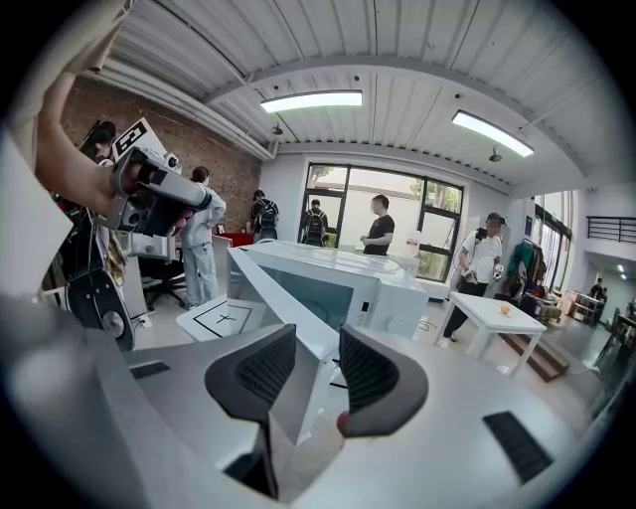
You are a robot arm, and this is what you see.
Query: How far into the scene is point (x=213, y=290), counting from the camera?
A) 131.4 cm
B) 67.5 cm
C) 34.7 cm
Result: A)
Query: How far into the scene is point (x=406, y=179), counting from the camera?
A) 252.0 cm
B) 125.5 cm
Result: A)
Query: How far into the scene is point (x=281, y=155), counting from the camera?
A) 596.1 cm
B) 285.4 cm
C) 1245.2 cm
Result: B)
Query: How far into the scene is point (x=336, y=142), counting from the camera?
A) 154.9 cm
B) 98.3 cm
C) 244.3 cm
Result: C)
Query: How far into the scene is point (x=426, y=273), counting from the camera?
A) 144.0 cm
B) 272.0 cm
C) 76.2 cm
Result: B)
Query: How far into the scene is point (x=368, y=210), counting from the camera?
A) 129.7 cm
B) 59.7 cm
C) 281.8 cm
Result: C)
